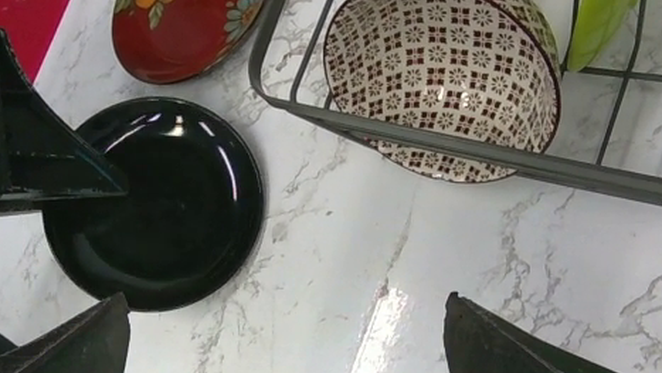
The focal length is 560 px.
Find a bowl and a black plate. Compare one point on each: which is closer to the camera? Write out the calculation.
Bowl: pixel (444, 47), depth ≈ 28.7 cm
Black plate: pixel (163, 246), depth ≈ 40.8 cm
Compare the depths: 28.7 < 40.8
Closer to the camera: bowl
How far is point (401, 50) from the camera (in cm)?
29.1
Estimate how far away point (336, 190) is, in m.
0.36
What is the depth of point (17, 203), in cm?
36.1
